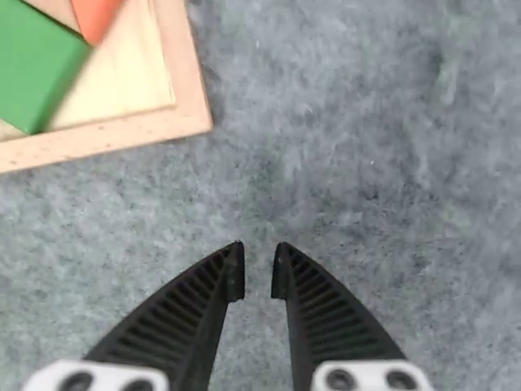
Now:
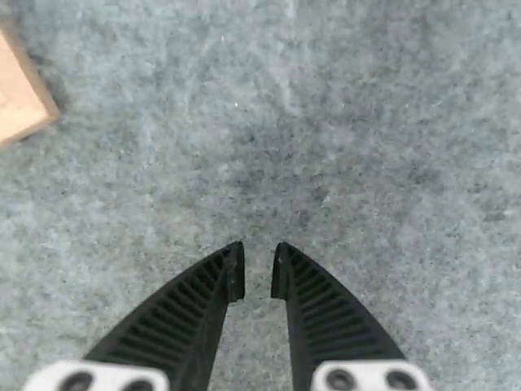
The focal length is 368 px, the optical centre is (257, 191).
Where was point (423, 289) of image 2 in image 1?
[482, 369]
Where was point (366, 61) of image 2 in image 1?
[494, 156]
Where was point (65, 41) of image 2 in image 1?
[238, 65]
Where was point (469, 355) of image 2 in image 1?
out of view
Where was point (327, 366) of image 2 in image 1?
on the gripper
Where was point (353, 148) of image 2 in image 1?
[460, 229]
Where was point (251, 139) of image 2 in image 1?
[375, 197]
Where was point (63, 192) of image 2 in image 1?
[191, 198]
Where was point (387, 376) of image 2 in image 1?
on the gripper
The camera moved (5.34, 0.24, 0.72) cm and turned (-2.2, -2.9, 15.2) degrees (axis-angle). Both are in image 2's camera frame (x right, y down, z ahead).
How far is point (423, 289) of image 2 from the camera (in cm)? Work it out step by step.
Same point in image 1: (482, 369)
Lens distortion: small
Without the rotation = (482, 369) rotated by (2.2, 2.9, -15.2) degrees = (543, 290)
Disparity in x = 543 - 423 = 120 px
Pixels from centre = 543 - 257 = 286 px
Depth = (focal length · move right - pixels from centre · move ahead) / disparity = (368 · 5.34 - 286 · 0.72) / 120 = (1965.12 - 205.92) / 120 = 1759.2 / 120 = 14.7 cm
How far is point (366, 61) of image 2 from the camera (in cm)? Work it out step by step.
Same point in image 1: (494, 156)
Lens distortion: small
Without the rotation = (494, 156) rotated by (2.2, 2.9, -15.2) degrees = (503, 74)
Disparity in x = 503 - 366 = 137 px
Pixels from centre = 503 - 257 = 246 px
Depth = (focal length · move right - pixels from centre · move ahead) / disparity = (368 · 5.34 - 246 · 0.72) / 137 = (1965.12 - 177.12) / 137 = 1788 / 137 = 13.1 cm
